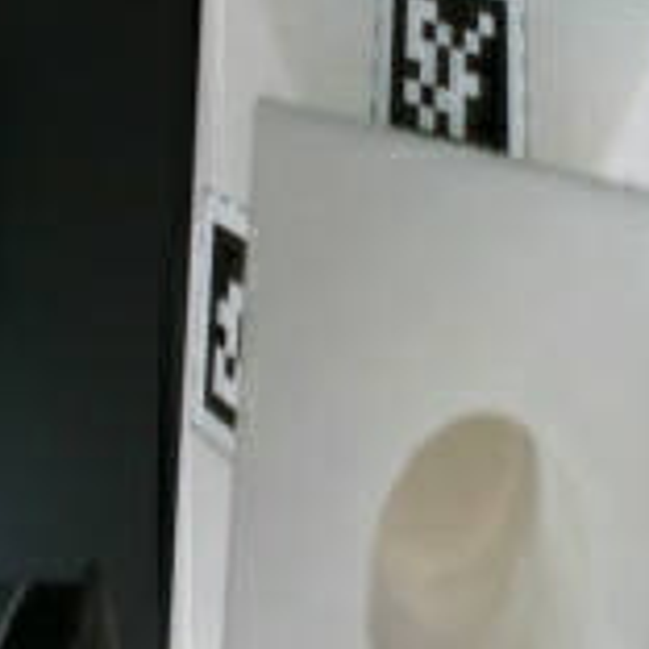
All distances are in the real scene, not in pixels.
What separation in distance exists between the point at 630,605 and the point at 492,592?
0.074ft

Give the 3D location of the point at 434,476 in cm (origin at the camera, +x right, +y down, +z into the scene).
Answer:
(1.7, 1.3, 9.9)

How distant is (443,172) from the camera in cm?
6.7

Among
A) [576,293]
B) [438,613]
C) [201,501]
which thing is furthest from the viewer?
[201,501]

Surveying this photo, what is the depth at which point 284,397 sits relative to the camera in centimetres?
7.1

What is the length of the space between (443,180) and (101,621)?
2.00 inches

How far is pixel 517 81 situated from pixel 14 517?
0.368 feet

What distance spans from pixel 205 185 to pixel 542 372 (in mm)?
67

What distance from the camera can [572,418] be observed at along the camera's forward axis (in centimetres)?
7.1

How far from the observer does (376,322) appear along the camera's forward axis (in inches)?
2.72

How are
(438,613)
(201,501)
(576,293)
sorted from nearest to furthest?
(576,293) < (438,613) < (201,501)

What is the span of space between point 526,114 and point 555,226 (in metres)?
0.048

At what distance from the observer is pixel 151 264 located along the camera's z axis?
13.4 centimetres

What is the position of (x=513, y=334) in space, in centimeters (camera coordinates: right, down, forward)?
(2.0, 0.1, 6.9)

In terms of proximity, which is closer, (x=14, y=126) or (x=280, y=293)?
(x=280, y=293)

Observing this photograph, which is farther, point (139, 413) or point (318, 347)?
point (139, 413)

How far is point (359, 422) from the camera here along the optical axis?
0.071 metres

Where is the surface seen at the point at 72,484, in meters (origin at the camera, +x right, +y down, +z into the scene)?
(-0.052, 0.019, 0.141)

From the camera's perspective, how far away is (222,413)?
122 millimetres

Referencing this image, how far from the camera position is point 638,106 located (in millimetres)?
115

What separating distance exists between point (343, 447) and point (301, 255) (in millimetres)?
13

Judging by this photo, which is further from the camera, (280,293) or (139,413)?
(139,413)

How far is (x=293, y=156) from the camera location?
6.7 cm
